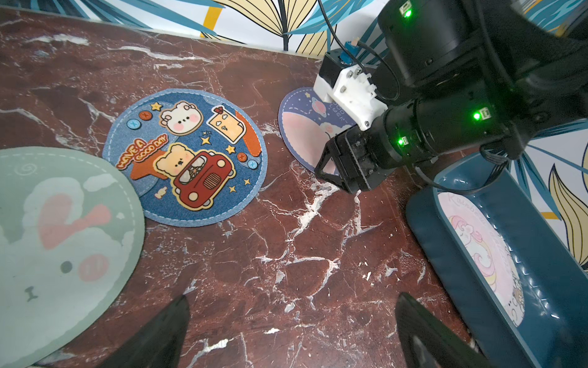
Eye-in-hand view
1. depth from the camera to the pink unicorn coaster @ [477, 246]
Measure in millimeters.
360 mm.
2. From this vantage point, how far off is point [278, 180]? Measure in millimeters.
289 mm.
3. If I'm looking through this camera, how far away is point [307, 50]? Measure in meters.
0.460 m.
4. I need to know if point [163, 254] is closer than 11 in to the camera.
Yes.
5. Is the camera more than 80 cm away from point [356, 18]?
No.
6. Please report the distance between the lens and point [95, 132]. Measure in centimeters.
22.7 cm.
